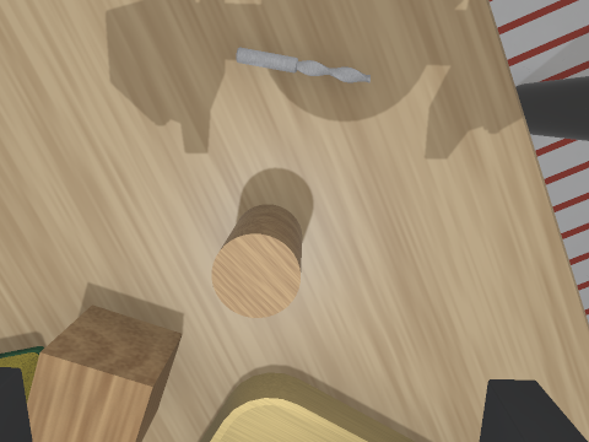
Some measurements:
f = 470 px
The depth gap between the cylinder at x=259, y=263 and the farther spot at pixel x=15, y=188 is 0.057 metres.
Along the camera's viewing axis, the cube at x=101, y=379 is 0.212 metres out.
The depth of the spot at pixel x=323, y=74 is 0.224 metres.
